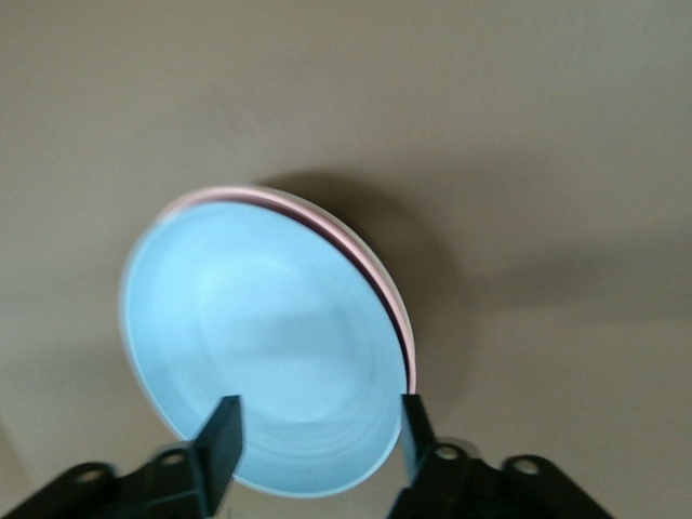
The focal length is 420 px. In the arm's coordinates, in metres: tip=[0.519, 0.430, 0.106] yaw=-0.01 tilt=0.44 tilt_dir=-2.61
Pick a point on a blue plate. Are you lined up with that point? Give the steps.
Blue plate: at (260, 346)
Spot straight below the gripper: (377, 329)
Gap right in the image ≈ -0.080 m
Gap up in the image ≈ -0.030 m
Image right, in the arm's axes = (cos(yaw), sin(yaw)) = (cos(-0.01), sin(-0.01)) = (1.000, -0.010)
Image up, in the arm's axes = (-sin(yaw), cos(yaw)) = (0.010, 1.000)
Move = gap right · image right + gap up · image up = -0.080 · (1.000, -0.010) + (-0.030) · (0.010, 1.000) = (-0.080, -0.029) m
Target = tip + move = (0.519, 0.430) + (-0.080, -0.029) = (0.439, 0.401) m
Length of the move = √((-0.080)² + (-0.029)²) = 0.085 m
Lined up (within 0.02 m)? 0.085 ≥ 0.02, so no
